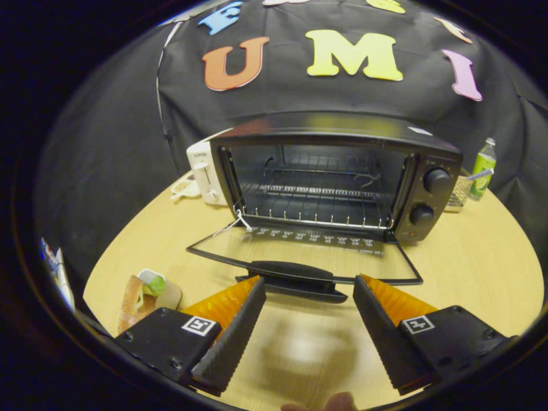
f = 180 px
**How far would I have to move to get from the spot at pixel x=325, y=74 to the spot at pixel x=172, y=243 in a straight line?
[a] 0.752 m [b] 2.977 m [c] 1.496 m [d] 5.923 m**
a

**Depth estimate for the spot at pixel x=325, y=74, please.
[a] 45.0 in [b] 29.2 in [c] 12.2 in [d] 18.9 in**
d

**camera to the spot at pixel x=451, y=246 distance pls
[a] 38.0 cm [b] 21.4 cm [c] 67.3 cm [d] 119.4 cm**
b

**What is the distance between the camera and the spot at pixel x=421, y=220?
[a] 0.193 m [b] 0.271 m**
a

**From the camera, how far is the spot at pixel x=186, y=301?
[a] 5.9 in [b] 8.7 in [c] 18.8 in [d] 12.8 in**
b

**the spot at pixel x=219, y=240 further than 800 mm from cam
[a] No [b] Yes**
a

